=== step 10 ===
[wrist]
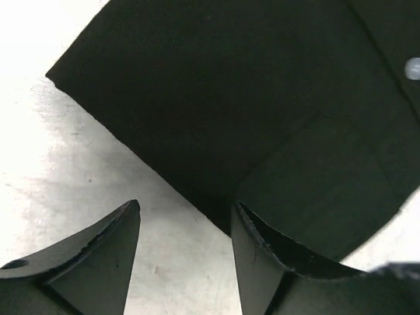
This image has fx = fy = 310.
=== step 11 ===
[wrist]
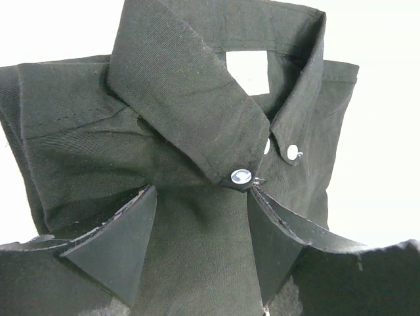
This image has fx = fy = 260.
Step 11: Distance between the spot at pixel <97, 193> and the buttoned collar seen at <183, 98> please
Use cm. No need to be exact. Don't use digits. six centimetres
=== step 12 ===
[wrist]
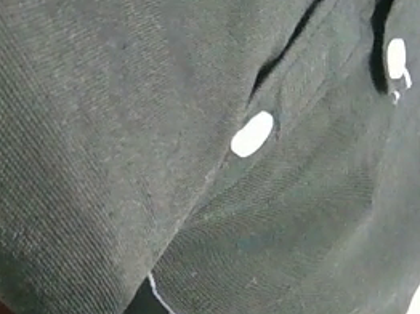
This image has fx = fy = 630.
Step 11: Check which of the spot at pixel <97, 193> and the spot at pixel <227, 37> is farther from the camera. the spot at pixel <227, 37>
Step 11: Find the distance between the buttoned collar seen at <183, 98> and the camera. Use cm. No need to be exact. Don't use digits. twelve centimetres
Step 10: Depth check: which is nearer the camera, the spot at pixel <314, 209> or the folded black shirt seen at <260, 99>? the folded black shirt seen at <260, 99>
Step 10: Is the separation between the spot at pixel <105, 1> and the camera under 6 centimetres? no
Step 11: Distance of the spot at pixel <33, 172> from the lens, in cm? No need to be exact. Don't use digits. ten centimetres
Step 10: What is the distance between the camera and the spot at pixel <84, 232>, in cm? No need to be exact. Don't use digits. ten centimetres
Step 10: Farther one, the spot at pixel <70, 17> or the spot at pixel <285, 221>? the spot at pixel <285, 221>
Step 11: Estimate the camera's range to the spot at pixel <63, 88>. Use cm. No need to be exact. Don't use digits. ten centimetres
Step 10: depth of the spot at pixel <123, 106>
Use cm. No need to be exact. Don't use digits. sixteen centimetres
